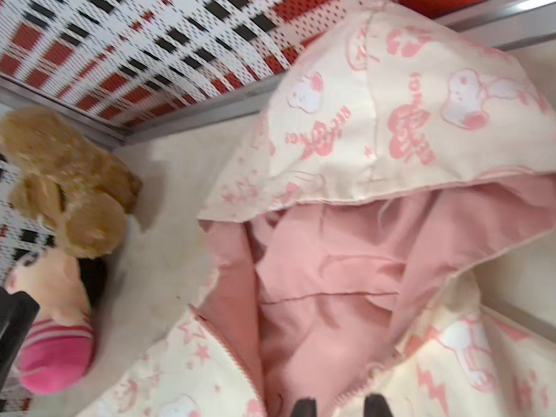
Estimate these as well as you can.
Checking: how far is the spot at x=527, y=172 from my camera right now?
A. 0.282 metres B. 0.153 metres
B
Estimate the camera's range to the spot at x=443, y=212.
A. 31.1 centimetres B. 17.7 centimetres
B
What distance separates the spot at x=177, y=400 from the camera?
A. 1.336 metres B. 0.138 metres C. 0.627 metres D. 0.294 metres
D
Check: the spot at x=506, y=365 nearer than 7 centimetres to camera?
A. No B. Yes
A
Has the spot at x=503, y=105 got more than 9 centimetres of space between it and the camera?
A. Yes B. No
A
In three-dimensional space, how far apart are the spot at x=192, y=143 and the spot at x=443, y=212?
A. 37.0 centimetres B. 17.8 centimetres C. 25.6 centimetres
A
